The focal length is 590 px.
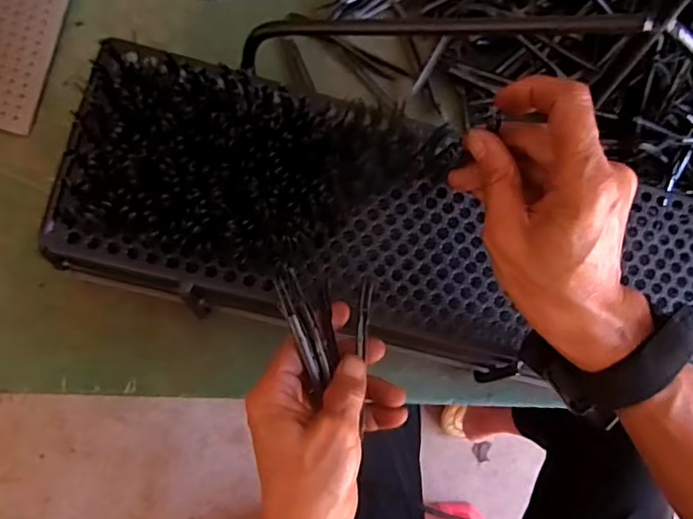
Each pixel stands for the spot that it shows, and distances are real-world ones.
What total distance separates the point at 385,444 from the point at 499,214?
0.940 feet

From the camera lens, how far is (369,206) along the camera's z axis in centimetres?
38.9

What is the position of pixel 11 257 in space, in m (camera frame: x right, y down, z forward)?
(-0.238, 0.003, 0.440)

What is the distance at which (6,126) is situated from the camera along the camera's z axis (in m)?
0.469

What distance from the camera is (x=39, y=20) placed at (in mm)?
487

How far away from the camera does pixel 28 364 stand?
42.5 centimetres

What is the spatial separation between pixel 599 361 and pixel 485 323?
4.25 inches

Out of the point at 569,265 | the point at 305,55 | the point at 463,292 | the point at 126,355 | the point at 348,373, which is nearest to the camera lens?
the point at 569,265

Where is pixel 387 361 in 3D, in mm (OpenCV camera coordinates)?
(33, 81, 445)

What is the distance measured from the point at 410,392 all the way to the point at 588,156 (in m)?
0.247

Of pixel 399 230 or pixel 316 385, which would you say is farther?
pixel 399 230

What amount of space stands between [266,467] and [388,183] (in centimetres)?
19.6

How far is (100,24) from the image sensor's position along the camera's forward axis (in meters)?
0.498

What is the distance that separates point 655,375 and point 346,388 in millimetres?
158

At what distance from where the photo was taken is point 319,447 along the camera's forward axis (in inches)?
11.27

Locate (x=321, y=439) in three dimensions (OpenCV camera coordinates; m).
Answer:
(-0.012, 0.092, 0.288)

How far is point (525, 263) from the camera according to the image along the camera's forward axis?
0.275m

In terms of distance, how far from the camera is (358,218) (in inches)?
15.24

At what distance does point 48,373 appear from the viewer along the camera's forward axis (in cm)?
42.6

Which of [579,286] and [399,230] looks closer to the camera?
[579,286]

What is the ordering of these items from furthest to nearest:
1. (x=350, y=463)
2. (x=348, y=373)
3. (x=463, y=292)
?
(x=463, y=292) → (x=348, y=373) → (x=350, y=463)

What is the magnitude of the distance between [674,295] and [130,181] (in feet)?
1.151
